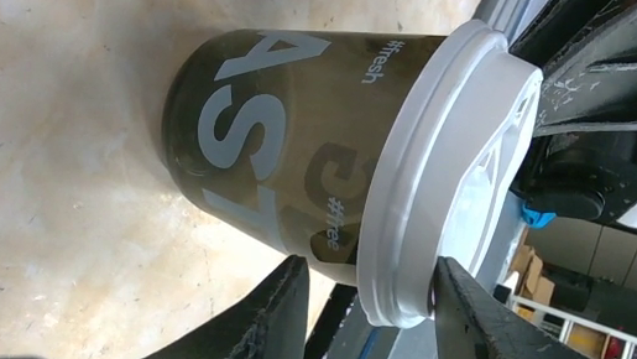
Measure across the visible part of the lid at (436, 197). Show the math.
Actual span ≈ 8.4 cm
Endpoints: (386, 324), (501, 33)
Apparent span = sqrt((501 - 386)^2 + (324 - 33)^2) = 313 px
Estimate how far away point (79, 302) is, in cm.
16.7
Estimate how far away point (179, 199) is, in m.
0.19
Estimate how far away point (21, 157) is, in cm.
13.8
